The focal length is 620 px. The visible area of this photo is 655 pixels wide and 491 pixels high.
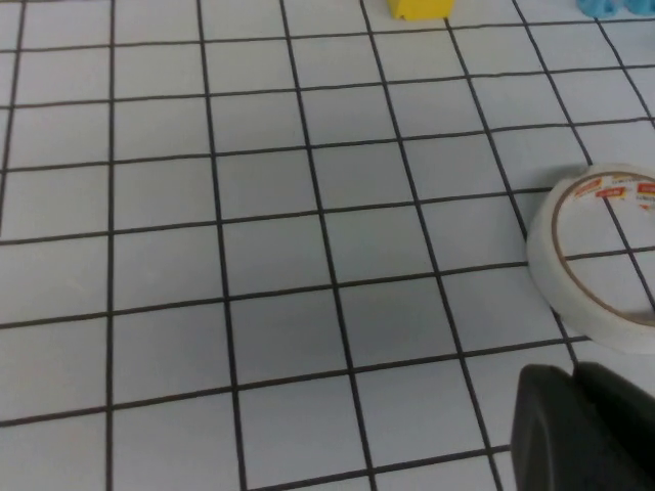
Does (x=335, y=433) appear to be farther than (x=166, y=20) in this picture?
No

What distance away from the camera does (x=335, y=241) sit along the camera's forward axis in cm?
30.5

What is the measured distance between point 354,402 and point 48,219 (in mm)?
166

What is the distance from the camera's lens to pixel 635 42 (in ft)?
1.36

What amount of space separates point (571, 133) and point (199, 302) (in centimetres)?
23.3

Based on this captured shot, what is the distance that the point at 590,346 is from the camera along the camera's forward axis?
28.7 centimetres

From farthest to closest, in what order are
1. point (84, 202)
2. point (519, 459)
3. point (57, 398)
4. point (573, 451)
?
1. point (84, 202)
2. point (57, 398)
3. point (519, 459)
4. point (573, 451)

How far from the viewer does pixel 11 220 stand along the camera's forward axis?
0.29 m

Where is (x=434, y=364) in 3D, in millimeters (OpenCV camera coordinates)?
(46, 50, 275)

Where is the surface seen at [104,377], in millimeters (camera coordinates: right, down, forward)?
(-92, 52, 257)

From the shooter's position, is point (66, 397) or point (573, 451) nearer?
point (573, 451)

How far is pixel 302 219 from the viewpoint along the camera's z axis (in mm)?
310

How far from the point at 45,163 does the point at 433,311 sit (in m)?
0.20

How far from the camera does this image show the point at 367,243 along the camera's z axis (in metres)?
0.31

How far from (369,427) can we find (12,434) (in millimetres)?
140

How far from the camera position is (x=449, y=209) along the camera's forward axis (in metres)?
0.32

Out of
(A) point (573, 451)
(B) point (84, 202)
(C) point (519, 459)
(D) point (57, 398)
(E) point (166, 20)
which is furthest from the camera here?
(E) point (166, 20)

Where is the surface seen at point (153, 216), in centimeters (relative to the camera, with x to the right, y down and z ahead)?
(-8.6, -1.7, 30.2)

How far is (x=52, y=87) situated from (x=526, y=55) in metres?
0.28

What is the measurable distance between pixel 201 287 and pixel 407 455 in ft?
0.38

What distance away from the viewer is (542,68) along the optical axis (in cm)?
39.1

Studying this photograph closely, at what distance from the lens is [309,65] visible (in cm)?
37.1

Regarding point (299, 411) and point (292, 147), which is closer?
point (299, 411)
